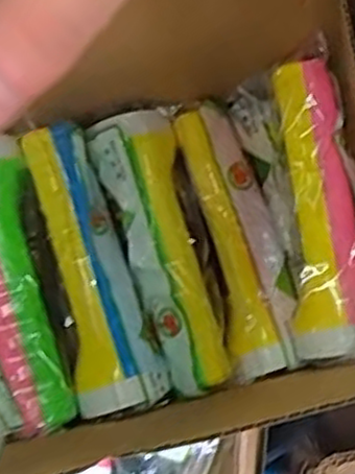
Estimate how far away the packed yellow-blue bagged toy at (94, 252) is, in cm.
41.2
